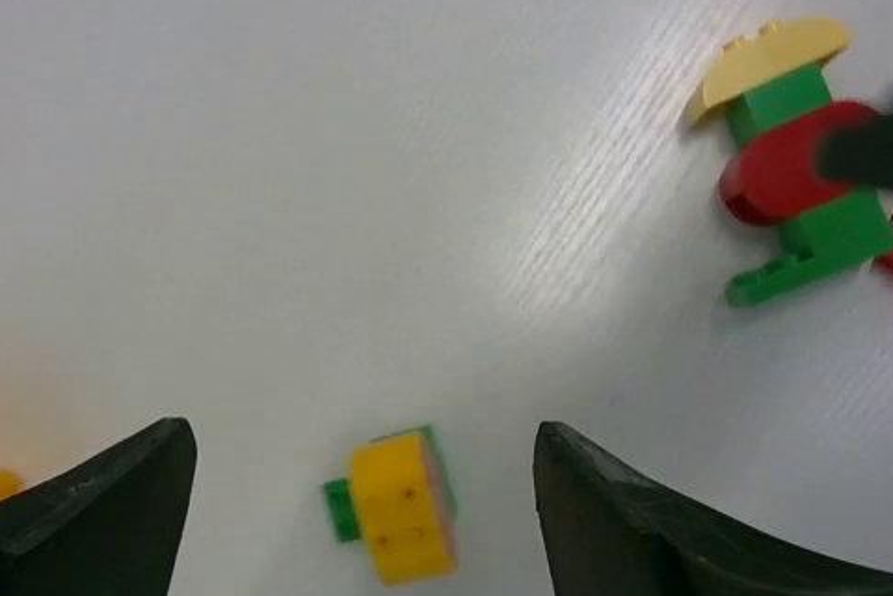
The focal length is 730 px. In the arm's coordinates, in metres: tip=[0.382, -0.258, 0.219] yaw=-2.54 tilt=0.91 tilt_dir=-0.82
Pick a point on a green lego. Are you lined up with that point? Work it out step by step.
Green lego: pixel (795, 94)
Going straight down, the gripper lands at: (459, 393)
Error right in the image ≈ 0.144 m
Error up in the image ≈ 0.127 m
Image right, in the arm's axes = (cos(yaw), sin(yaw)) = (cos(-2.54), sin(-2.54)) = (-0.824, -0.566)
Image up, in the arm's axes = (-sin(yaw), cos(yaw)) = (0.566, -0.824)
Move = error right × image right + error up × image up = 0.144 × (-0.824, -0.566) + 0.127 × (0.566, -0.824) = (-0.047, -0.186) m
Target = tip + move = (0.382, -0.258) + (-0.047, -0.186) = (0.335, -0.444) m
Length of the move = √((-0.047)² + (-0.186)²) = 0.192 m
Lined up (within 0.02 m)? 0.192 ≥ 0.02, so no
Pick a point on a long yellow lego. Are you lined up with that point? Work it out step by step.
Long yellow lego: pixel (397, 487)
Going straight down, the gripper lands at: (459, 393)
Error right in the image ≈ -0.019 m
Error up in the image ≈ -0.035 m
Image right, in the arm's axes = (cos(yaw), sin(yaw)) = (cos(-2.54), sin(-2.54)) = (-0.824, -0.566)
Image up, in the arm's axes = (-sin(yaw), cos(yaw)) = (0.566, -0.824)
Move = error right × image right + error up × image up = -0.019 × (-0.824, -0.566) + (-0.035) × (0.566, -0.824) = (-0.004, 0.040) m
Target = tip + move = (0.382, -0.258) + (-0.004, 0.040) = (0.378, -0.218) m
Length of the move = √((-0.004)² + 0.040²) = 0.040 m
Lined up (within 0.02 m)? 0.040 ≥ 0.02, so no
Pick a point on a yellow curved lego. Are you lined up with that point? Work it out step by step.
Yellow curved lego: pixel (812, 40)
Going straight down, the gripper lands at: (459, 393)
Error right in the image ≈ 0.150 m
Error up in the image ≈ 0.148 m
Image right, in the arm's axes = (cos(yaw), sin(yaw)) = (cos(-2.54), sin(-2.54)) = (-0.824, -0.566)
Image up, in the arm's axes = (-sin(yaw), cos(yaw)) = (0.566, -0.824)
Move = error right × image right + error up × image up = 0.150 × (-0.824, -0.566) + 0.148 × (0.566, -0.824) = (-0.040, -0.207) m
Target = tip + move = (0.382, -0.258) + (-0.040, -0.207) = (0.342, -0.465) m
Length of the move = √((-0.040)² + (-0.207)²) = 0.211 m
Lined up (within 0.02 m)? 0.211 ≥ 0.02, so no
